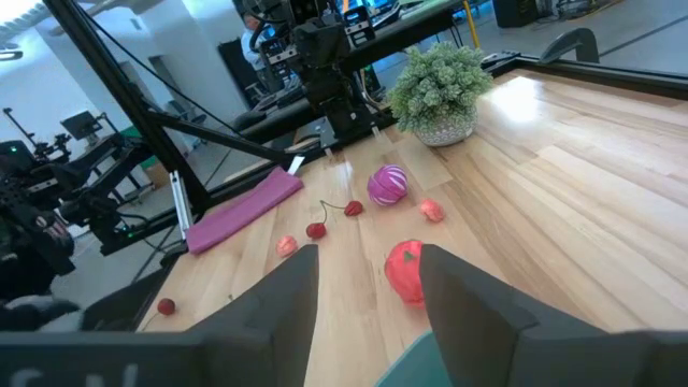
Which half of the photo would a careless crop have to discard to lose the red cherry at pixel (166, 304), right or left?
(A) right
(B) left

B

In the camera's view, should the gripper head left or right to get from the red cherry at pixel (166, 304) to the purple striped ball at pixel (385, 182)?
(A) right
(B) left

A

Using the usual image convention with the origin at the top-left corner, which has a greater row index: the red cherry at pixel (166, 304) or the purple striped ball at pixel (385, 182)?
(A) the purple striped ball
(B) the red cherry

B

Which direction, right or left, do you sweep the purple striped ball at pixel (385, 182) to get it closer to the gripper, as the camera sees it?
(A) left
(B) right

A

